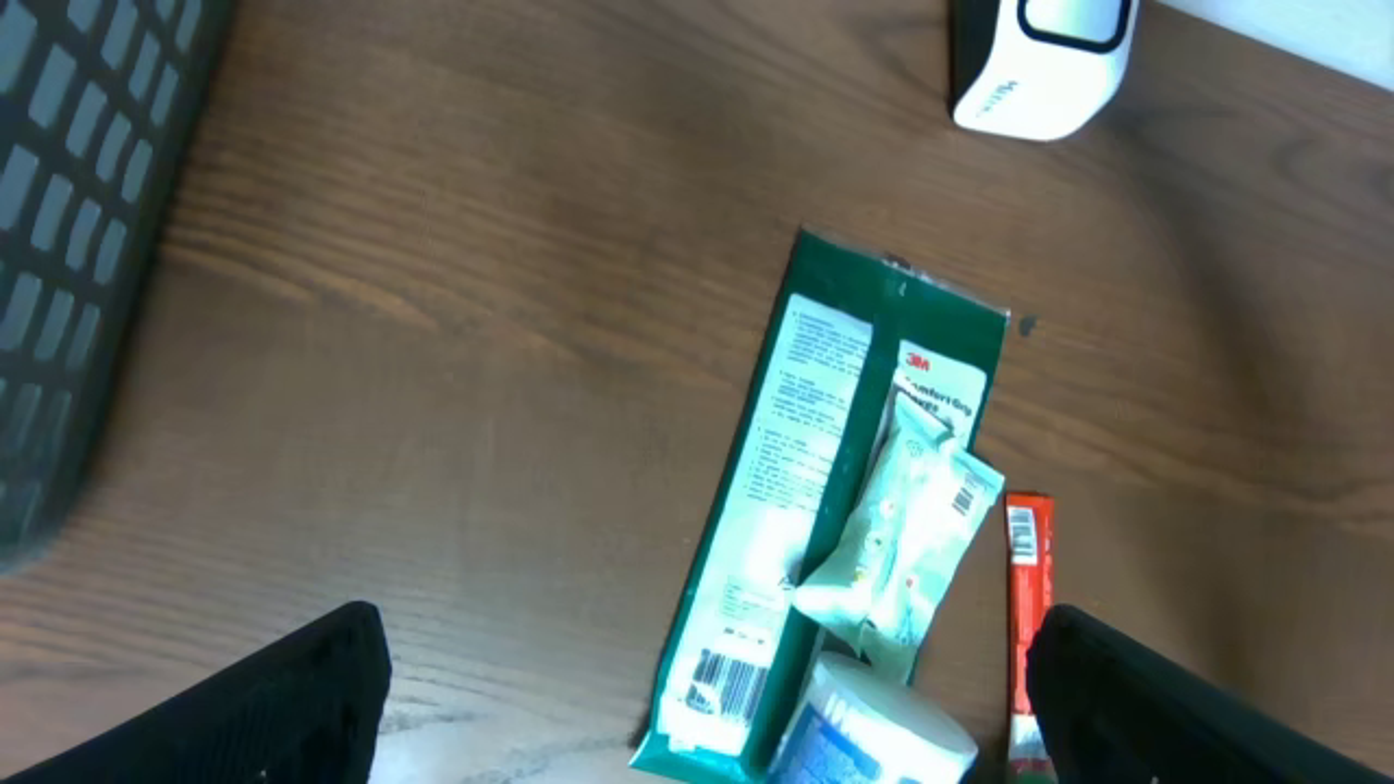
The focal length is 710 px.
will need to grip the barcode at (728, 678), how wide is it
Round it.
3 cm.
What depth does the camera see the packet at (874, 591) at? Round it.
35 cm.
